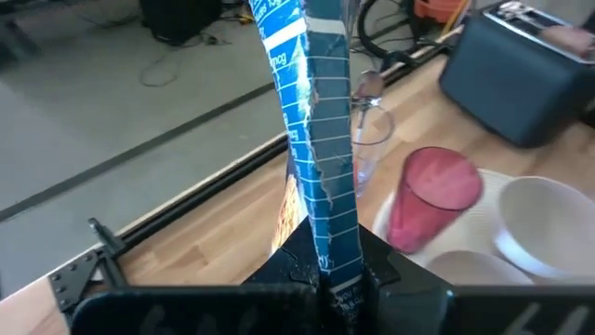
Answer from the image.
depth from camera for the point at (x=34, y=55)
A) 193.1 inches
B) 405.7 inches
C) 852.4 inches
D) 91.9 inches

D

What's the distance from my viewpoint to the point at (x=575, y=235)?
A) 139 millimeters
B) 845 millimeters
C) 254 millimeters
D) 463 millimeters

D

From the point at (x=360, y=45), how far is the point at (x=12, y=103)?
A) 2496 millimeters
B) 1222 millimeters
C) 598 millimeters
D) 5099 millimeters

A

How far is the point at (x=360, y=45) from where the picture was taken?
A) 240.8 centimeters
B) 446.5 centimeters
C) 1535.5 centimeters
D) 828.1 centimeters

A

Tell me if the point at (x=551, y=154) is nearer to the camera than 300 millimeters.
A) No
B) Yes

A

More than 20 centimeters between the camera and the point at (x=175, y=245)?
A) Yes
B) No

A

